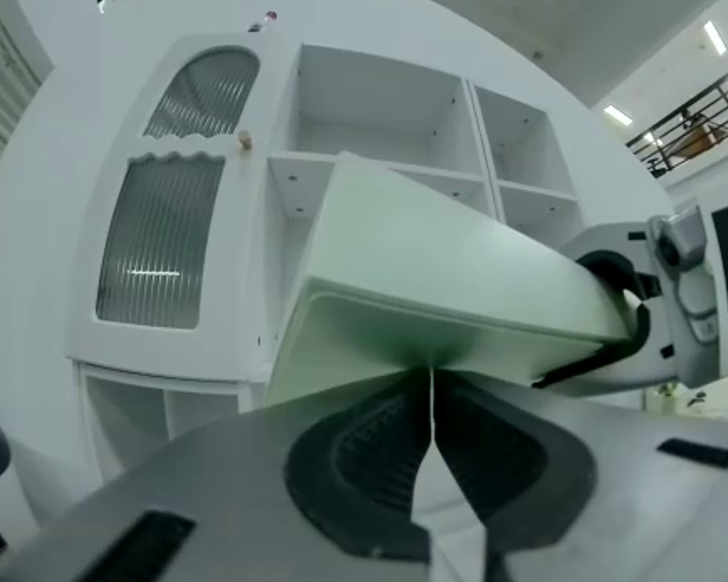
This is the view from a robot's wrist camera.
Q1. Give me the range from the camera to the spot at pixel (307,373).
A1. Somewhere near 3.7 in.

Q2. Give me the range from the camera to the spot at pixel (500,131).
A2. Somewhere near 23.3 in.

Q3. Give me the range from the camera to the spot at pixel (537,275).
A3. Somewhere near 3.5 in.

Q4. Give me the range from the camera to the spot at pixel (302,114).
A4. Somewhere near 24.0 in.

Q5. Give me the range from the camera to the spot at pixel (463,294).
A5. Somewhere near 2.7 in.

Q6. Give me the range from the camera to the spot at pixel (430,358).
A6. Somewhere near 3.9 in.

